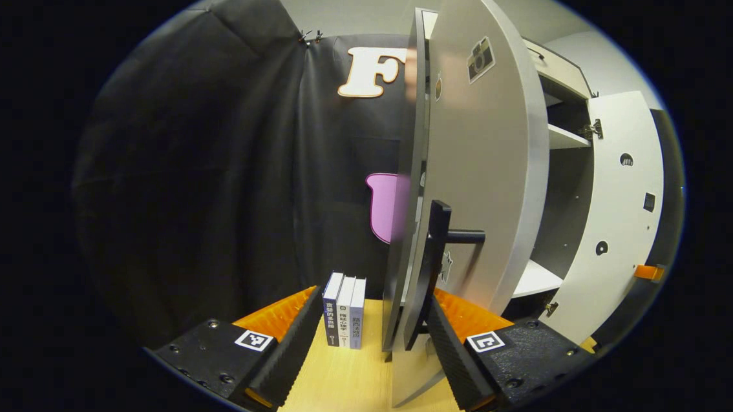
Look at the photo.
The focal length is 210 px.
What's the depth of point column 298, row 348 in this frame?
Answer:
7.8 cm
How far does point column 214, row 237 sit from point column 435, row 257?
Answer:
50.6 cm
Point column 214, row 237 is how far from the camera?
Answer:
39.9 cm
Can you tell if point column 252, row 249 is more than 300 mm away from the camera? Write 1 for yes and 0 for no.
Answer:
1
